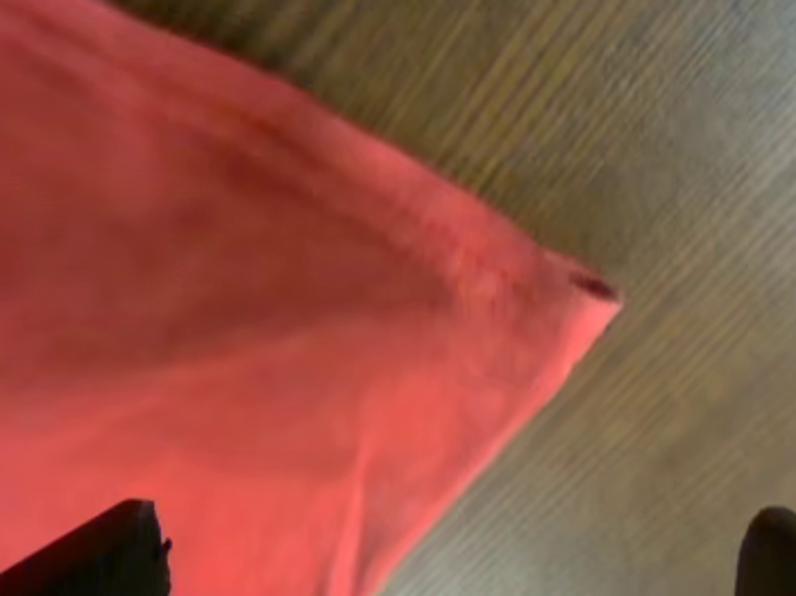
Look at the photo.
Question: Quick sanity check: is the red fabric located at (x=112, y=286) closer than 22 cm to the end effector tips? True or false?
Answer: true

